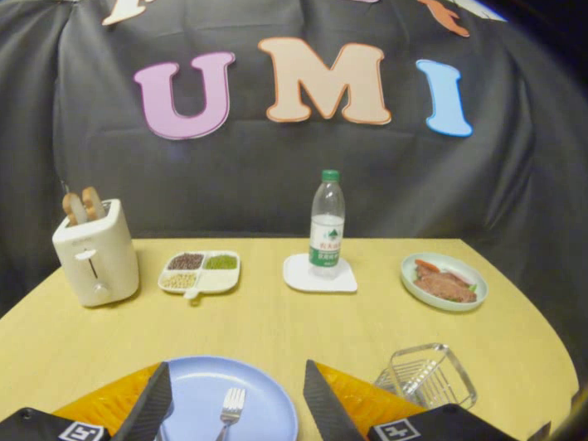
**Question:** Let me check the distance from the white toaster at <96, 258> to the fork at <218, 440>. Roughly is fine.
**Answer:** ~38 cm

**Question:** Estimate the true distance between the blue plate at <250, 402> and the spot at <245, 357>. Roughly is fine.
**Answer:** ~9 cm

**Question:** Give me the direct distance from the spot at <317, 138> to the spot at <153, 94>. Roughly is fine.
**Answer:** ~49 cm

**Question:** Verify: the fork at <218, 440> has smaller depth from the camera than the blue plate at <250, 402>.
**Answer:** Yep

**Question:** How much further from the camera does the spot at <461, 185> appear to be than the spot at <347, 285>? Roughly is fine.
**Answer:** ~23 cm

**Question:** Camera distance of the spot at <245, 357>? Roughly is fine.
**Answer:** ~33 cm

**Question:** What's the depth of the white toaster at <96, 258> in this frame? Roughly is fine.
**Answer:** ~37 cm

